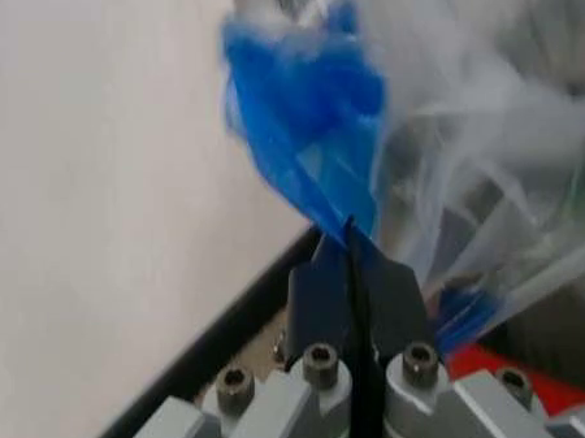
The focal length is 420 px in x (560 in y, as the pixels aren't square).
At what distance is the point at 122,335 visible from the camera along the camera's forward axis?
0.458 m

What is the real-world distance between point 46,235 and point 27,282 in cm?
3.9

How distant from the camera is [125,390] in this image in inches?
18.80

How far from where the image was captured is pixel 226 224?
0.473 meters

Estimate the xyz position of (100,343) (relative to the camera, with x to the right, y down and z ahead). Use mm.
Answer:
(-203, 100, 449)

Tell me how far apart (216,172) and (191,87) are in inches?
2.75

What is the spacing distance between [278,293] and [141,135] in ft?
0.718

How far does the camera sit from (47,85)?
0.363 metres

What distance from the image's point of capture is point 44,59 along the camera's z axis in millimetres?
357

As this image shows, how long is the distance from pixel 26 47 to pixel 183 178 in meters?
0.153

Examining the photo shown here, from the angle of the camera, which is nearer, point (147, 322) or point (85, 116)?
point (85, 116)

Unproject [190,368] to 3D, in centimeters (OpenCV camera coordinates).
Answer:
(-12.2, 13.5, 50.5)

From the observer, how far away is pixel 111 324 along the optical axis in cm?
44.8

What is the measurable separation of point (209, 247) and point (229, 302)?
2.45 inches

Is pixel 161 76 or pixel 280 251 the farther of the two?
pixel 280 251

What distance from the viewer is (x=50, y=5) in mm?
348

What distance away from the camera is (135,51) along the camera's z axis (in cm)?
38.4

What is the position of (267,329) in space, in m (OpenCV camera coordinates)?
(-0.031, 0.105, 0.532)

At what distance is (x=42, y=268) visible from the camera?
0.401m

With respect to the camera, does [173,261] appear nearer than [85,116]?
No

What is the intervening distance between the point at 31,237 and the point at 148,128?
0.129m
